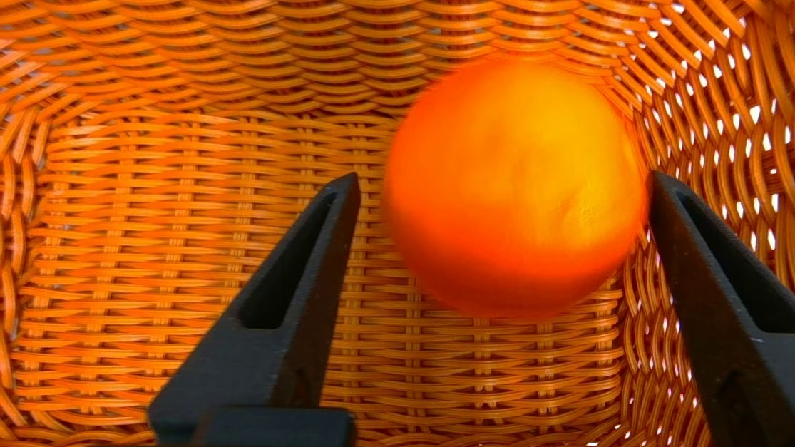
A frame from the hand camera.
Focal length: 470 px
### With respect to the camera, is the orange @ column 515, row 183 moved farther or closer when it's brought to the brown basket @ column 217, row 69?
farther

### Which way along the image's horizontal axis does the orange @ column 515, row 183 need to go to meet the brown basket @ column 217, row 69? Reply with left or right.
left

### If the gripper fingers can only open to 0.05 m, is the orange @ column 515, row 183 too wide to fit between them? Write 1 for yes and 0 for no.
1

